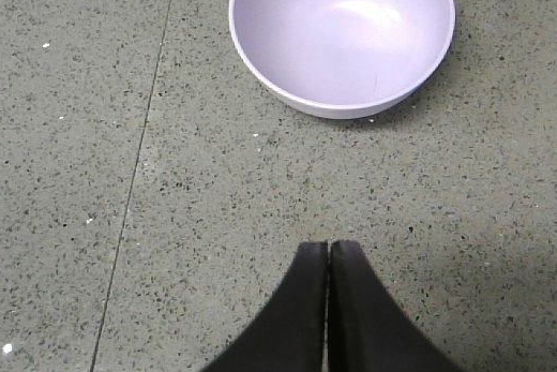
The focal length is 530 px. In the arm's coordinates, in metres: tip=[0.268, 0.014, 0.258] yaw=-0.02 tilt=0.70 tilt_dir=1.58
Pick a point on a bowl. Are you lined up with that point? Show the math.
Bowl: at (342, 6)
Spot straight below the gripper: (331, 309)
Error right in the picture ≈ 0.005 m
Error up in the picture ≈ 0.197 m
Picture right, in the arm's axes = (cos(yaw), sin(yaw)) = (cos(-0.02), sin(-0.02)) = (1.000, -0.020)
Picture up, in the arm's axes = (-sin(yaw), cos(yaw)) = (0.020, 1.000)
Move = error right · picture right + error up · picture up = 0.005 · (1.000, -0.020) + 0.197 · (0.020, 1.000) = (0.009, 0.197) m
New position = tip + move = (0.268, 0.014) + (0.009, 0.197) = (0.277, 0.211) m
Distance to move = √(0.009² + 0.197²) = 0.197 m
Lined up (within 0.02 m)? 0.197 ≥ 0.02, so no
